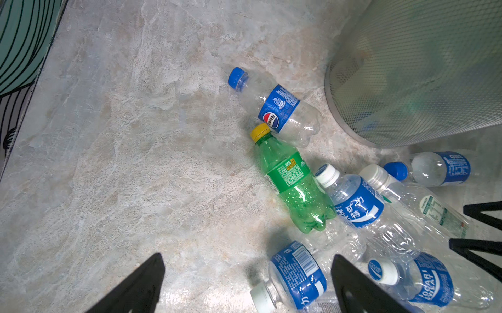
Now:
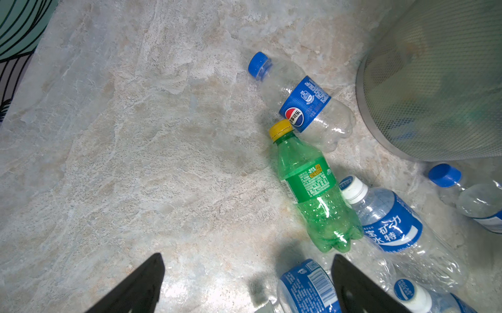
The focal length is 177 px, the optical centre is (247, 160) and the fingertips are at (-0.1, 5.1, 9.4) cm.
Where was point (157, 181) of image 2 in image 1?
[156, 187]
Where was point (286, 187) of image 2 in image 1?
[269, 181]
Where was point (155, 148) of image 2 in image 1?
[152, 159]
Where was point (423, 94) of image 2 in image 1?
[375, 91]
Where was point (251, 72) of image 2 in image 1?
[231, 85]
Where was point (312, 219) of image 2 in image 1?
[293, 206]
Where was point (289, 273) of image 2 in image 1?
[277, 254]
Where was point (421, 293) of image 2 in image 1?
[386, 268]
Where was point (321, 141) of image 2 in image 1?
[295, 139]
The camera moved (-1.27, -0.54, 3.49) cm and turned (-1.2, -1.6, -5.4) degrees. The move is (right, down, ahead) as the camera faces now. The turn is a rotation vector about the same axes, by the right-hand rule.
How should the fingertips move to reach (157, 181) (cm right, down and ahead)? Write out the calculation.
Match in image 1: (156, 187)
Lens distortion: small
With the camera's turn undone = (156, 187) rotated by (1.2, 1.6, 5.4) degrees = (160, 175)
Disparity in y = 175 - 181 = -6 px, too small to triangulate
Depth ≈ 23.1 cm
Right of the camera ≈ -11.8 cm
Down from the camera ≈ 2.5 cm
From the fingertips = (right, down, depth) - fingertips = (-11.8, 2.5, 23.1) - (-0.1, 5.1, 9.4) = (-11.7, -2.6, 13.7) cm
Between the fingers? no
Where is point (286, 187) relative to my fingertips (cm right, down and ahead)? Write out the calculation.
Match in image 1: (269, 181)
Lens distortion: small
With the camera's turn undone = (269, 181) rotated by (1.2, 1.6, 5.4) degrees = (272, 180)
Disparity in x = 272 - 286 = -14 px
Pixels from centre = 272 - 247 = 25 px
Depth = (focal length * move right - pixels from centre * move ahead) / disparity = (177 * (-1.27) - 25 * 3.49) / (-14) = (-224.79 - 87.25) / (-14) = -312.04 / (-14) = 22.3 cm
Right of the camera ≈ 4.9 cm
Down from the camera ≈ 3.2 cm
From the fingertips = (right, down, depth) - fingertips = (4.9, 3.2, 22.3) - (-0.1, 5.1, 9.4) = (5.0, -1.9, 12.9) cm
Between the fingers? no
